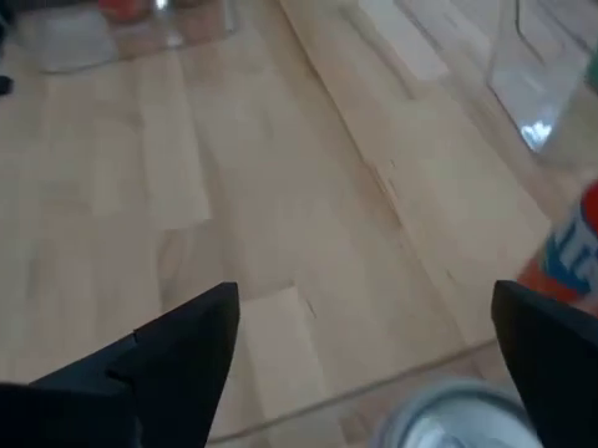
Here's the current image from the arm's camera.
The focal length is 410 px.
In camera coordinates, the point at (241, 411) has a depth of 24.3 cm.
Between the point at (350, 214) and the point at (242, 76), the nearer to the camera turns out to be the point at (350, 214).
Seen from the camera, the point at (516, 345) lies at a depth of 8.9 cm.
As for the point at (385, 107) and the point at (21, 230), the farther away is the point at (385, 107).
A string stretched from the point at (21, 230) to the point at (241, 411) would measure 23.3 cm.
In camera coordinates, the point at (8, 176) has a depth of 37.1 cm.
